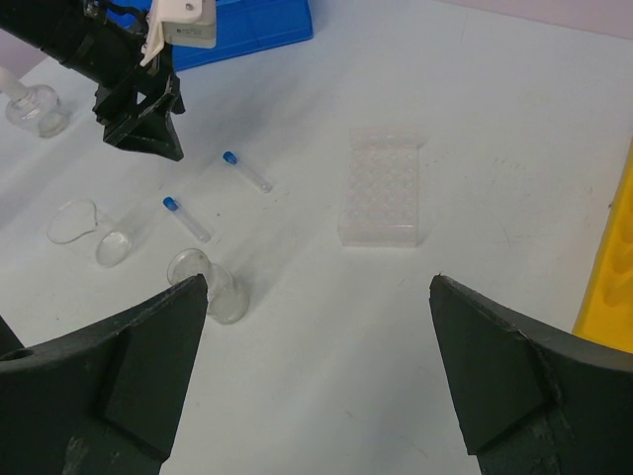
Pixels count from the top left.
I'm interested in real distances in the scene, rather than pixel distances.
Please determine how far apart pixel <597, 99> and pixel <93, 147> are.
About 66.7 centimetres
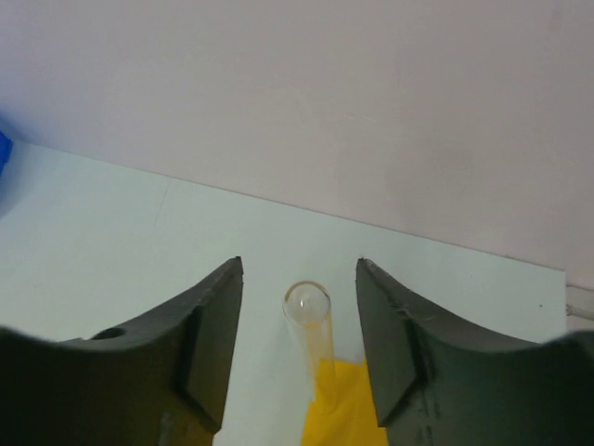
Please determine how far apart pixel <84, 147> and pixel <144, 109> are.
About 17.2 centimetres
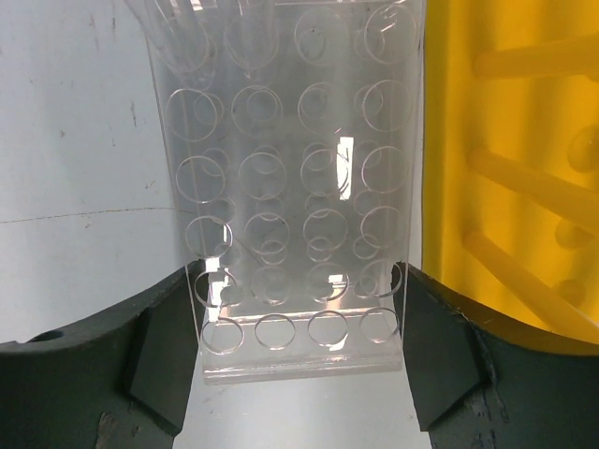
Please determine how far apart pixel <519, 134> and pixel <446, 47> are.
About 4.0 centimetres
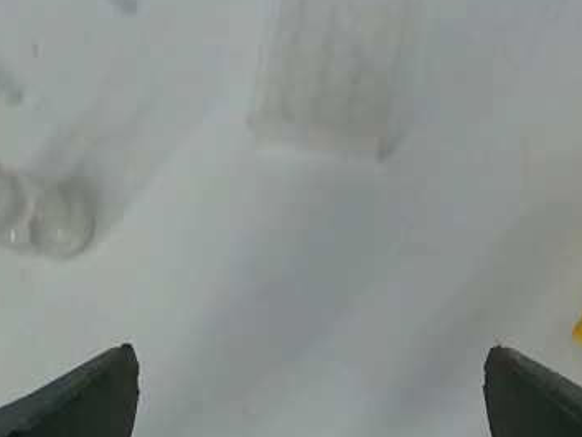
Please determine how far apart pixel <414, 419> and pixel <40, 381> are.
About 23.0 centimetres
